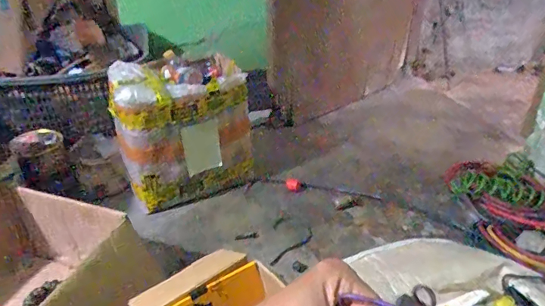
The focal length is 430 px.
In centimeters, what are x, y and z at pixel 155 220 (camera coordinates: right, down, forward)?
(-32.2, 18.7, 119.2)

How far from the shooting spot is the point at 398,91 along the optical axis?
2045 millimetres

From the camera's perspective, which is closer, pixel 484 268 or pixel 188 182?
pixel 484 268

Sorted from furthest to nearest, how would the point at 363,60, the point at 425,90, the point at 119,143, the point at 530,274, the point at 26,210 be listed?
the point at 425,90, the point at 363,60, the point at 119,143, the point at 26,210, the point at 530,274

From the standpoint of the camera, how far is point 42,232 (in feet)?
3.116

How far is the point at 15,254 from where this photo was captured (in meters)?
0.968

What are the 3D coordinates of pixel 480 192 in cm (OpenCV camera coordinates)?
(56.7, 10.6, 118.0)

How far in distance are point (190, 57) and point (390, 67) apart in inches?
36.21

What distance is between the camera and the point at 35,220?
3.056 feet

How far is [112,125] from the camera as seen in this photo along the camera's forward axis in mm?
1092

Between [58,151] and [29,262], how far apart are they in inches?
12.23

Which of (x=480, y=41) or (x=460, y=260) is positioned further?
(x=480, y=41)

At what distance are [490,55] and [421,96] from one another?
0.538 m

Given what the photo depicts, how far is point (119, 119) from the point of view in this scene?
1068 mm

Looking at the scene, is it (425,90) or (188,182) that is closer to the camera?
(188,182)

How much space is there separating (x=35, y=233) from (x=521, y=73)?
2.336 metres

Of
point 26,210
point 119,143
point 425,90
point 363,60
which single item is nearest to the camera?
point 26,210

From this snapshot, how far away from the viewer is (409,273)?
839 millimetres

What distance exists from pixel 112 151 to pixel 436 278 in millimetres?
854

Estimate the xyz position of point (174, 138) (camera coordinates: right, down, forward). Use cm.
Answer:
(-26.9, -3.8, 118.5)

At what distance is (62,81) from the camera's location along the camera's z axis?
1.221m

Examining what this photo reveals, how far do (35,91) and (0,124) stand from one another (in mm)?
161

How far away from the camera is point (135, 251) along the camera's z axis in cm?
101.5
